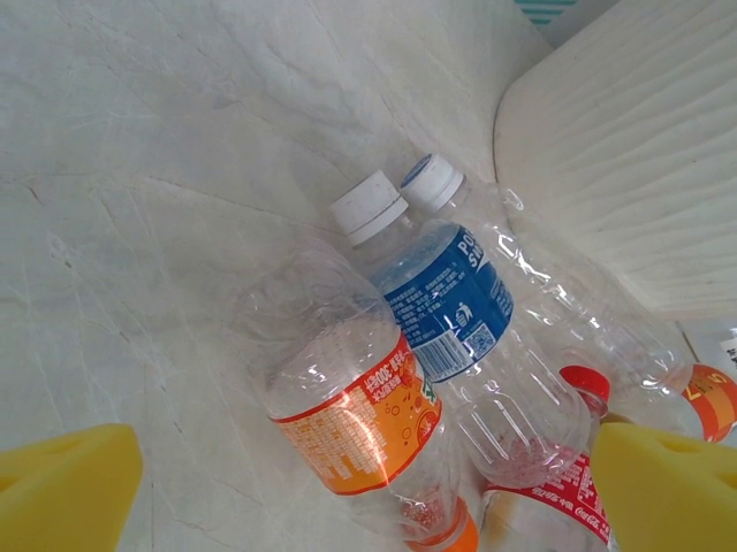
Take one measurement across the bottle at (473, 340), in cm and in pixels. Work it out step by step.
Real size: about 16.2 cm
Edge pixels: (375, 173), (553, 475)
Apparent size = sqrt((553 - 375)^2 + (475 - 173)^2) = 351 px
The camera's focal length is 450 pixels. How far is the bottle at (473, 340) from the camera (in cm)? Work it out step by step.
Distance = focal length * real size / apparent size = 450 * 16.2 / 351 = 20.8 cm
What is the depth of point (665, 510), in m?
0.072
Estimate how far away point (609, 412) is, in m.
0.291
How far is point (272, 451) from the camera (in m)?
0.188
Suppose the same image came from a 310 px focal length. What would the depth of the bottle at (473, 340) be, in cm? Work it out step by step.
Distance = focal length * real size / apparent size = 310 * 16.2 / 351 = 14.3 cm
